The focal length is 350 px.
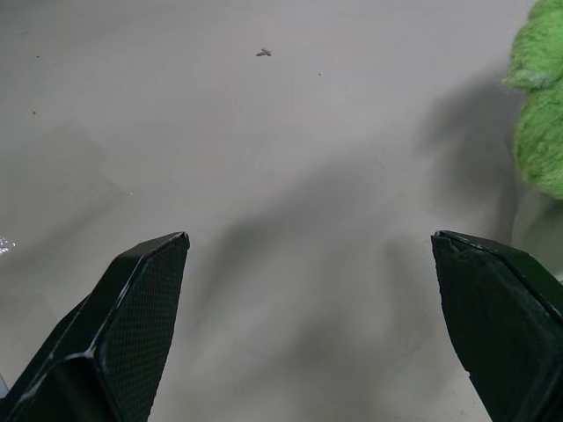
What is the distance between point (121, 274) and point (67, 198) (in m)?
0.107

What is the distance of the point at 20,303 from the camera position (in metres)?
0.130

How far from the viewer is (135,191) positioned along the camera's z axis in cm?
15.6

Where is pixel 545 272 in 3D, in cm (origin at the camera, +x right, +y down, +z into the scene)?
(5.2, 1.2, 6.6)

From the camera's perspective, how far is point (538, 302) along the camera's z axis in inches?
2.40

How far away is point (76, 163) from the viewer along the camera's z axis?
16.3cm

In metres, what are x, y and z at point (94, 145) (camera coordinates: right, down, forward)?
(-0.089, -0.031, 0.168)

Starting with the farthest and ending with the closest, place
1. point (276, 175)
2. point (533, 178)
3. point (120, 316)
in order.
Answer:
point (276, 175)
point (533, 178)
point (120, 316)

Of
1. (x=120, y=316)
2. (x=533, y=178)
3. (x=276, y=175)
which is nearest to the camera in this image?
(x=120, y=316)

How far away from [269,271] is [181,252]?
0.047 meters

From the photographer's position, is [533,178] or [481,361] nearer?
[481,361]

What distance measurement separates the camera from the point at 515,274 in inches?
2.65

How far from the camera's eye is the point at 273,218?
14.6 cm

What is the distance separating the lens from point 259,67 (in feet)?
0.637

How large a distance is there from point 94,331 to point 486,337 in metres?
0.075

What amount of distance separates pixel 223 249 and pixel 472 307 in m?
0.090

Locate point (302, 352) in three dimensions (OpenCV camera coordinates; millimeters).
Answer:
(9, 49, 120)

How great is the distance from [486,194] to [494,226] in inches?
0.62

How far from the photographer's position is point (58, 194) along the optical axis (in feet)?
0.506

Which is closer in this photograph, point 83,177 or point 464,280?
point 464,280

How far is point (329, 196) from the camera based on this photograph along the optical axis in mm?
152

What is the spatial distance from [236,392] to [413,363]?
0.197 feet
